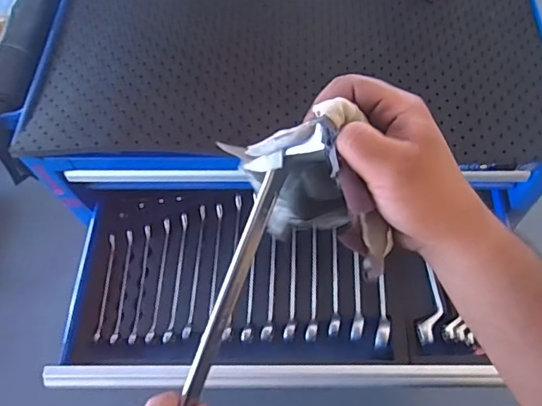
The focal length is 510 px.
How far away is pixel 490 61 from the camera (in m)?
0.65

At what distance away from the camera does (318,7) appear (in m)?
0.73

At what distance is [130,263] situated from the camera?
29.12 inches

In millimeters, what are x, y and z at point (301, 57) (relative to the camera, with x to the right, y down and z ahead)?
(42, -197, 680)

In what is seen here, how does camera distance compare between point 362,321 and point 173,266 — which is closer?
point 362,321

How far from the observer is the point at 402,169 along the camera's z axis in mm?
278

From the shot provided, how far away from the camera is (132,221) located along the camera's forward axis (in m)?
0.77

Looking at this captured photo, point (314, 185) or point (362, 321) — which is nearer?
point (314, 185)

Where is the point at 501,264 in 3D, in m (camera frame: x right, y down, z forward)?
(0.142, 0.038, 0.303)

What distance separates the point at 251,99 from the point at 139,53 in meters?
0.17

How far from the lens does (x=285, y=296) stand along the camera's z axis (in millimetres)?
694

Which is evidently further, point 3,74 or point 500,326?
point 3,74

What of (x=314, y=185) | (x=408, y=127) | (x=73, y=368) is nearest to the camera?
(x=408, y=127)

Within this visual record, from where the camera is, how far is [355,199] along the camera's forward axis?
30.0cm

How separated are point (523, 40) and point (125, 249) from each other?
2.053ft

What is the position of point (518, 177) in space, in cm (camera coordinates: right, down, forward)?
(32.5, -3.4, 64.1)

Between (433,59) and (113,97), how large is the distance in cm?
41.7

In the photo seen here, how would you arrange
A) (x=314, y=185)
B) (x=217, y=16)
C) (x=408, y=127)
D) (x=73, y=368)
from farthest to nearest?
1. (x=217, y=16)
2. (x=73, y=368)
3. (x=314, y=185)
4. (x=408, y=127)

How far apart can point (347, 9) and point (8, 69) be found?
500 mm

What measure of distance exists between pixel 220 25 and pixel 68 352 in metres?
0.47

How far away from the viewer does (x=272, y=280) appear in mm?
706

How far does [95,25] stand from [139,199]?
0.837 feet

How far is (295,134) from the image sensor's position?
302mm
